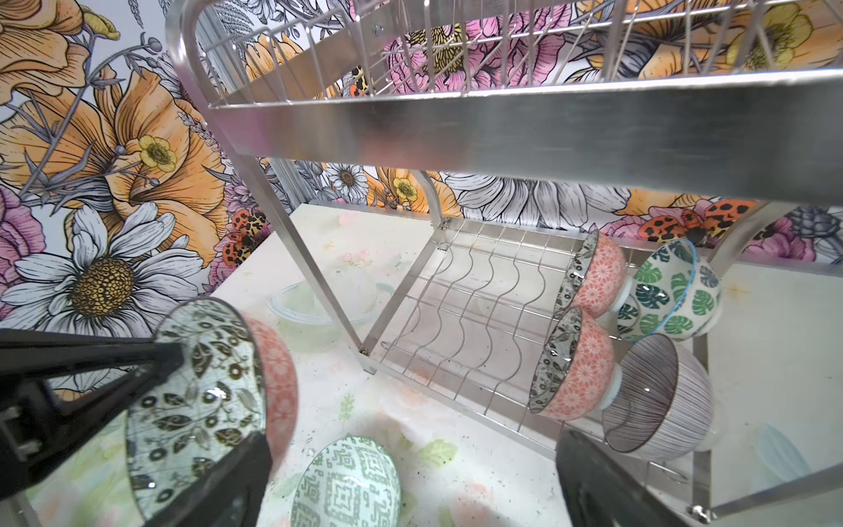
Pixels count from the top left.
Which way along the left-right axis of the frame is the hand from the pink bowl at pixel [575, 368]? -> left
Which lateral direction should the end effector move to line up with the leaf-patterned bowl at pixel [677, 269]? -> right
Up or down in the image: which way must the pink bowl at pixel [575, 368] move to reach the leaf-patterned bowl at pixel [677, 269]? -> up
